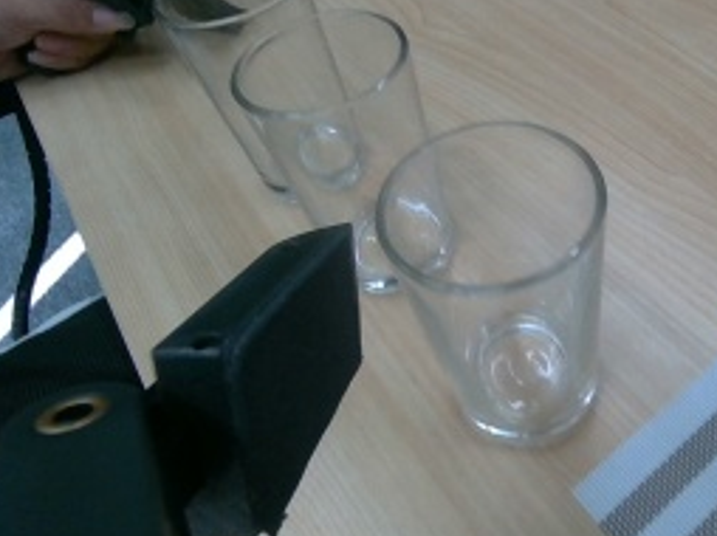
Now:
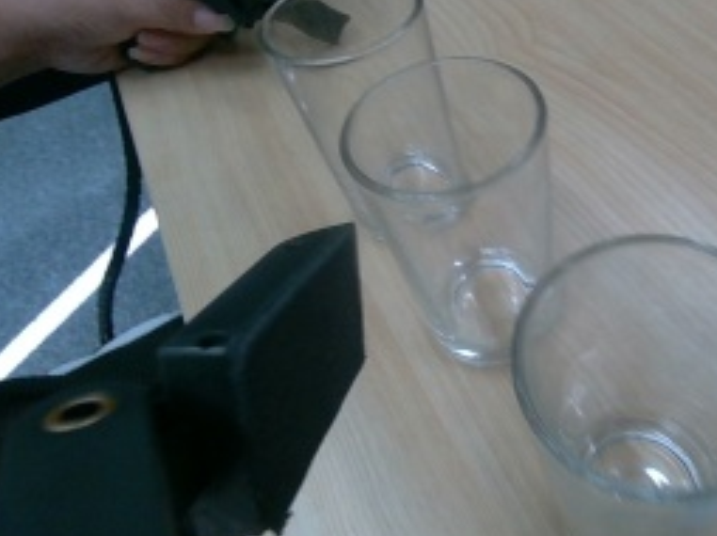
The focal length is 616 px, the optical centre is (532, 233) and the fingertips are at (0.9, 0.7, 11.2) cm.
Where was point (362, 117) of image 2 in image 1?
[250, 62]
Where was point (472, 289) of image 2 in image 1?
[374, 233]
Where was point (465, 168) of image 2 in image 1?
[358, 126]
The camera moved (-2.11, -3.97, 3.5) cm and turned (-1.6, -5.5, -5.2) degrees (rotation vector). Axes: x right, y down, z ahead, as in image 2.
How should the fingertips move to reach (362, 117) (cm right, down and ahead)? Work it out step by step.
Same point in image 1: (250, 62)
Lens distortion: small
Without the rotation = (250, 62) rotated by (1.6, 5.5, 5.2) degrees = (333, 28)
Disparity in y = 28 − 117 = -89 px
Pixels from centre = 28 − 233 = -205 px
Depth = (focal length × move down − pixels from centre × move ahead) / disparity = (616 × (-3.97) − (-205) × 3.5) / (-89) = (-2445.52 − (-717.5)) / (-89) = -1728.02 / (-89) = 19.4 cm
Right of the camera = (x − centre x) × depth / focal length = (362 − 532) × 19.4 / 616 = -5.4 cm
Down from the camera = (y − centre y) × depth / focal length = (117 − 233) × 19.4 / 616 = -3.7 cm
From the fingertips = (right, down, depth) − fingertips = (-5.4, -3.7, 19.4) − (0.9, 0.7, 11.2) = (-6.3, -4.4, 8.2) cm
Between the fingers? no
